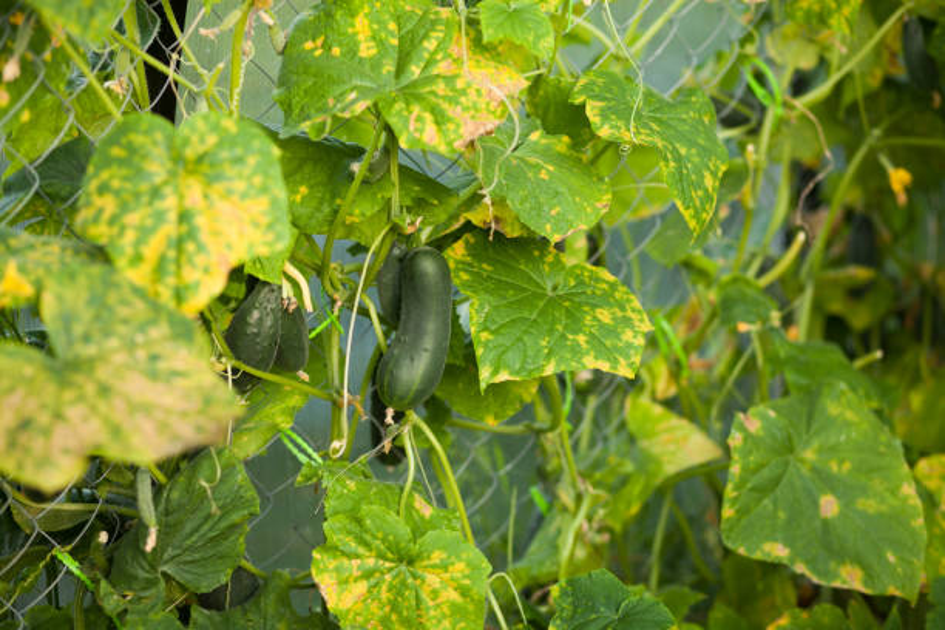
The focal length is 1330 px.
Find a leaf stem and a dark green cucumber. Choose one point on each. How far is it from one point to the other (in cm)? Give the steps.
Leaf stem: at (348, 203), depth ≈ 81.0 cm
Dark green cucumber: at (417, 332), depth ≈ 83.5 cm
Offset across the image ≈ 8.9 cm
Depth offset = 83.5 - 81.0 = 2.5 cm
Total distance = sqrt(offset across the image^2 + depth offset^2) = sqrt(8.9^2 + 2.5^2) = 9.2 cm
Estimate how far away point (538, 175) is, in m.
0.849
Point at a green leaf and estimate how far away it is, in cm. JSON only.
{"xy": [825, 493], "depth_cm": 101.2}
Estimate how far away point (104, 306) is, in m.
0.669
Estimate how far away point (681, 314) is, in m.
1.275
